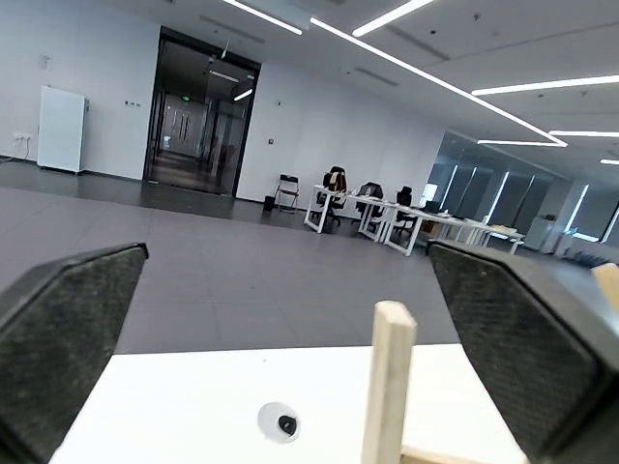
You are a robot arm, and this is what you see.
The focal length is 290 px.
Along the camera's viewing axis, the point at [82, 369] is 7 centimetres out.
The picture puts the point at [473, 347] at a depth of 7 centimetres.
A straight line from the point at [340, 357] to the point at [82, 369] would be 53 centimetres long.
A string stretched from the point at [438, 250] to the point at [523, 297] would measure 3 centimetres.
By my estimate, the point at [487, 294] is 7 centimetres from the camera.
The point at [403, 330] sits 19 centimetres from the camera.
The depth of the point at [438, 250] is 9 centimetres.
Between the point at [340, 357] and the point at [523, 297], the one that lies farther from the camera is the point at [340, 357].
